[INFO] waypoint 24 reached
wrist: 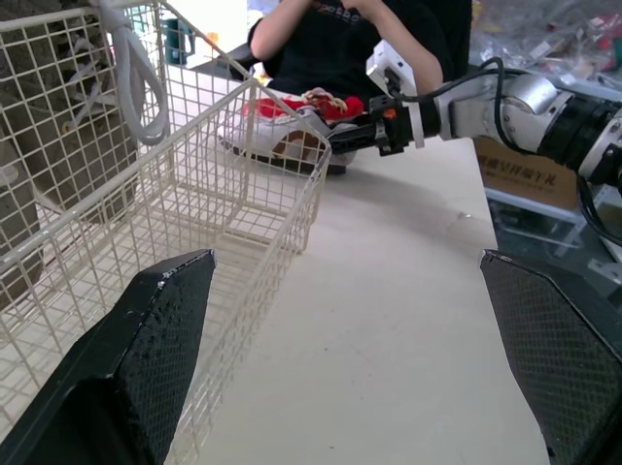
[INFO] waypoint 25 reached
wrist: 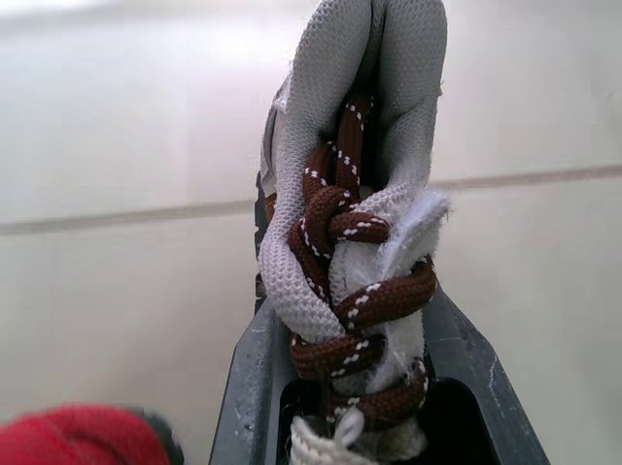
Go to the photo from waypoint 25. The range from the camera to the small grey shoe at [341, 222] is 6.3 centimeters.
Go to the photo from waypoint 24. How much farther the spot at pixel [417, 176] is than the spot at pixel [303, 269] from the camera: 15.7 centimeters.
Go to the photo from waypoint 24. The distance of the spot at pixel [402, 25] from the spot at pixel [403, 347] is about 96.5 centimeters.
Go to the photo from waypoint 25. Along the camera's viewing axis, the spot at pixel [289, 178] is 7.4 centimeters out.
